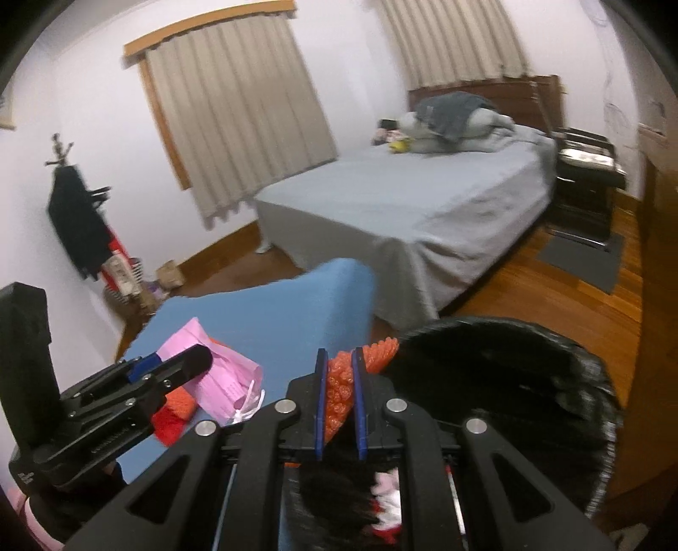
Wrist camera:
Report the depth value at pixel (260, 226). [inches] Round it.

It's roughly 85 inches from the lens.

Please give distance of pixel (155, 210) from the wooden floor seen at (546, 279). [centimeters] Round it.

~298 centimeters

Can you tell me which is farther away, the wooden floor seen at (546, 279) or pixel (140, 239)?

It's pixel (140, 239).

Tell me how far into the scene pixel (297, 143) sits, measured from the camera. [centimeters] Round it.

Around 239 centimeters.

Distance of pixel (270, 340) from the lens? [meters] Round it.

Looks like 0.41 meters.

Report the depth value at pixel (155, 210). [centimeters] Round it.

194 centimeters.

